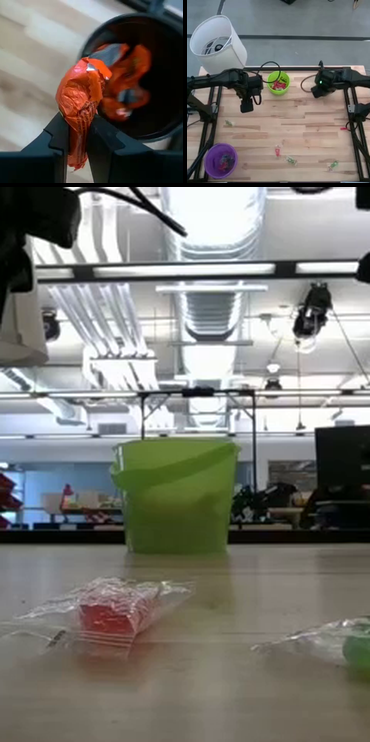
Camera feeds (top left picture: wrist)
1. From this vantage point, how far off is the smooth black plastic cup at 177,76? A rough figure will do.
about 24 centimetres
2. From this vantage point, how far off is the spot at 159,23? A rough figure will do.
about 21 centimetres
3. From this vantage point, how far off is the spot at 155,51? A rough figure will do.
about 25 centimetres
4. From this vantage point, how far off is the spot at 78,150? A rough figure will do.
about 9 centimetres
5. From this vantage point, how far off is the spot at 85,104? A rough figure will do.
about 9 centimetres
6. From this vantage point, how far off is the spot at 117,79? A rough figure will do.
about 27 centimetres
